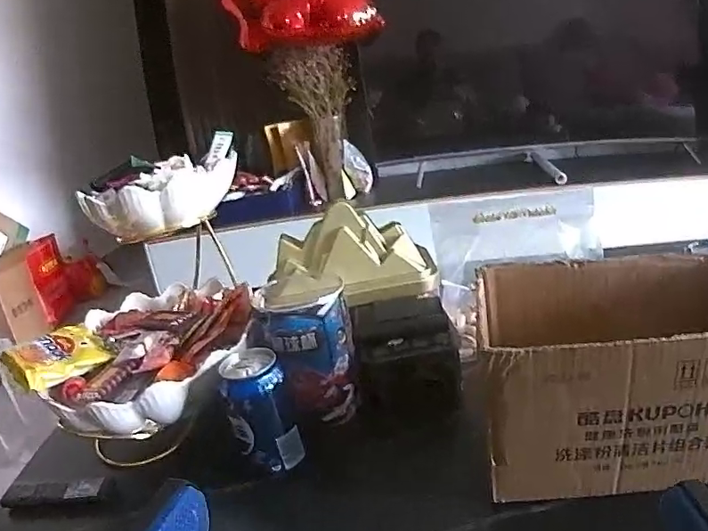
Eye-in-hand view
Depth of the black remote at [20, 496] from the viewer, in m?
0.454
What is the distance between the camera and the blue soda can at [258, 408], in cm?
45.0
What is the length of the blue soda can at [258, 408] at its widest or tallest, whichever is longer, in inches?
4.6
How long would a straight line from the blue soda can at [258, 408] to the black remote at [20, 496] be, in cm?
32.3
